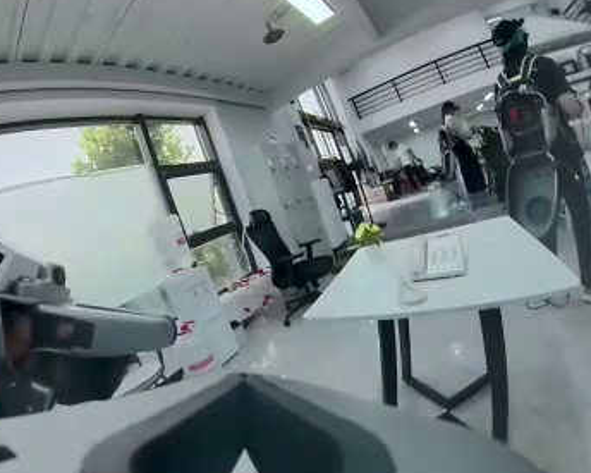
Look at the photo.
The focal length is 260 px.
depth margin the spot at (71,238) over the telephone seen at (440,260): 101 cm
depth margin the spot at (402,67) over the spot at (182,119): 246 cm
depth margin the spot at (279,174) over the spot at (416,343): 151 cm
range the telephone seen at (440,260) to the spot at (179,196): 275 cm
the spot at (277,251) camera depth: 260 cm
dist the spot at (182,119) to the spot at (279,174): 144 cm
camera depth of the spot at (179,196): 279 cm
